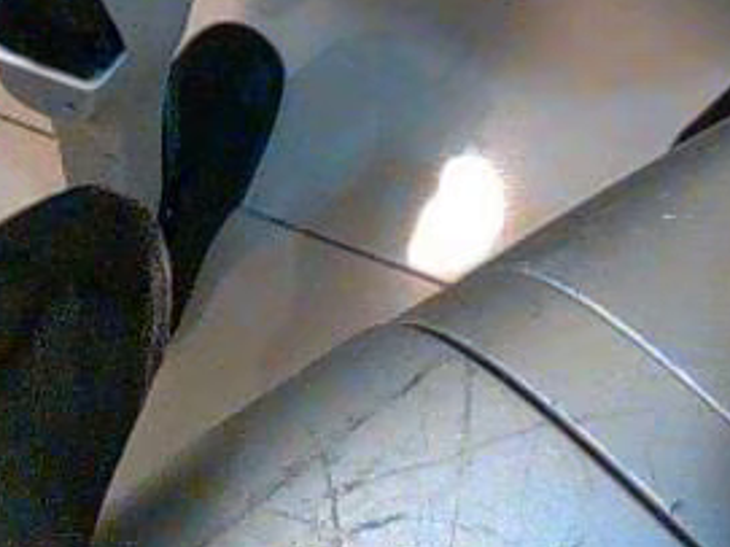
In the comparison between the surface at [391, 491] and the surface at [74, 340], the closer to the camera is the surface at [74, 340].
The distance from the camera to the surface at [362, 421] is 0.110 metres.
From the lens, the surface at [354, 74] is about 0.609 metres away.
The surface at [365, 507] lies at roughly 0.104 metres from the camera.
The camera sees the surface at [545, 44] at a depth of 0.581 metres.
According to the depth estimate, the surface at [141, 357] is 0.098 metres from the camera.
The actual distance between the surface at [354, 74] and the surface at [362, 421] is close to 0.515 metres.
